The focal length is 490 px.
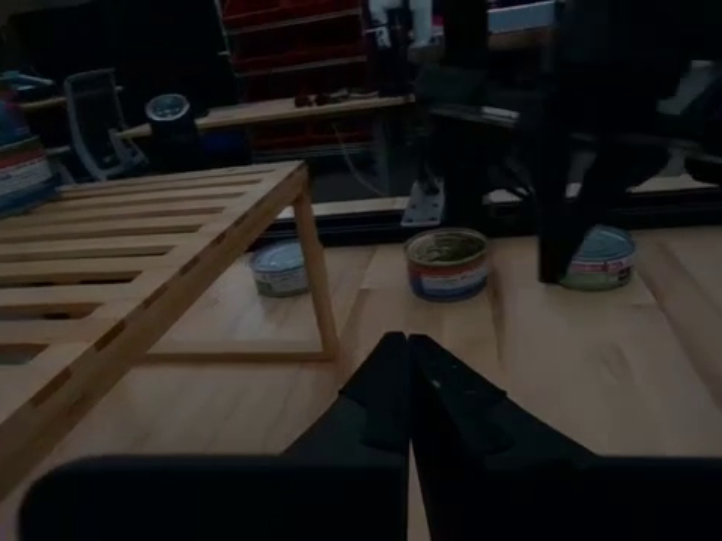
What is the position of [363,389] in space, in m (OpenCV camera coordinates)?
(0.000, 0.019, 0.076)

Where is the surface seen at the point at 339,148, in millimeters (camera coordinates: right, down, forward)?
(-161, -909, 3629)

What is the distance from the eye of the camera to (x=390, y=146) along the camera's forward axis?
10.513 ft

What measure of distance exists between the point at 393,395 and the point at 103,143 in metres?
4.074

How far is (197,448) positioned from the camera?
0.345 meters

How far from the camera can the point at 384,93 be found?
116.25 inches

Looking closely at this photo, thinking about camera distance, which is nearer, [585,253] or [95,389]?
[95,389]

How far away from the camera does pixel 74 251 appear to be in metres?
0.247

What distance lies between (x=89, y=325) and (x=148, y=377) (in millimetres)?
292

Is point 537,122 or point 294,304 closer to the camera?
point 537,122

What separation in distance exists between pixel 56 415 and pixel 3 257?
161mm

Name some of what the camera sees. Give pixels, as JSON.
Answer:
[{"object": "slatted light wooden shelf", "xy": [112, 257]}]

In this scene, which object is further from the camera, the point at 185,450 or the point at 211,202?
the point at 185,450

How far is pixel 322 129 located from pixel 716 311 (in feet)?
11.194

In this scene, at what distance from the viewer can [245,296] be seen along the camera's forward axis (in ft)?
1.813

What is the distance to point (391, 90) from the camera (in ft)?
9.640

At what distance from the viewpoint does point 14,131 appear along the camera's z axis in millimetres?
327

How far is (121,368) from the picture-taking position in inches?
6.52
